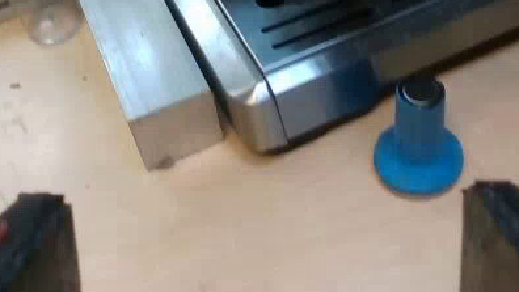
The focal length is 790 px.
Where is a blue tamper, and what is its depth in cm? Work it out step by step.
Pixel: (418, 157)
Edge pixels: (380, 136), (455, 136)
Size in the image = 455 - 380 = 75 px
Actual size ≈ 4.2 cm
Depth = focal length * actual size / size in the image = 790 * 4.2 / 75 = 44.2 cm
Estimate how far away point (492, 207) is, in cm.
10.7
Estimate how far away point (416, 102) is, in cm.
40.8
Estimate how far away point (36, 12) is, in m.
0.553
